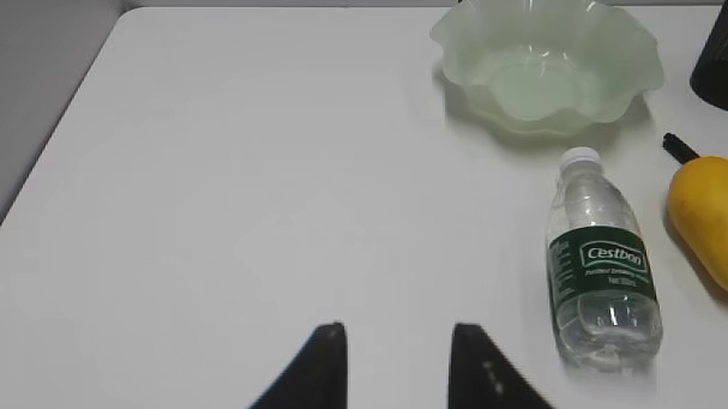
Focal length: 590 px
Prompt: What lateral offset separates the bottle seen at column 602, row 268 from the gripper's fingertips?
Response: Right by 13.4 centimetres

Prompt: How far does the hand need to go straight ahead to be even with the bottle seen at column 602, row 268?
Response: 23.6 centimetres

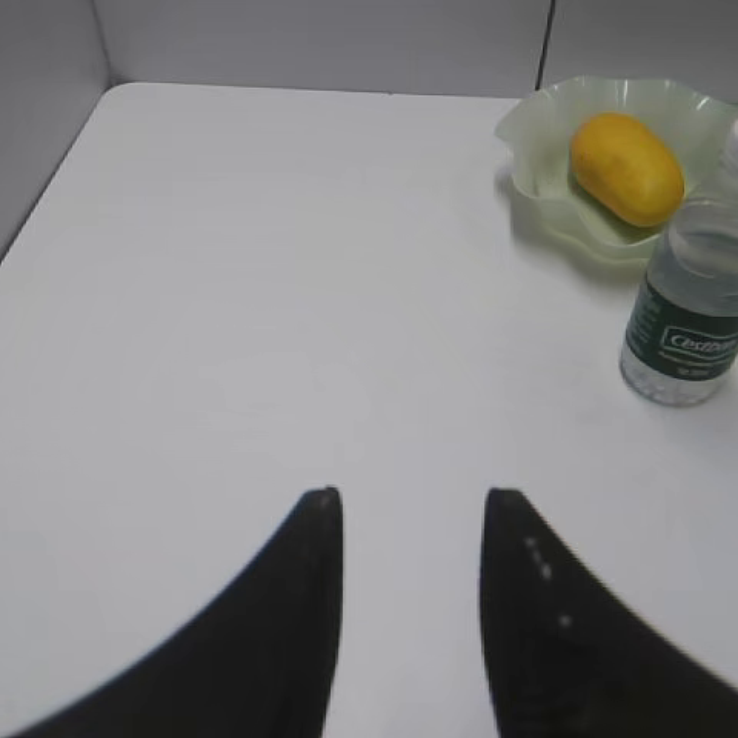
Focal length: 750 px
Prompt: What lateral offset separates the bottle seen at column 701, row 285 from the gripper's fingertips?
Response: Right by 15.2 centimetres

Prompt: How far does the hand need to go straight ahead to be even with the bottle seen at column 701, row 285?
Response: 27.2 centimetres

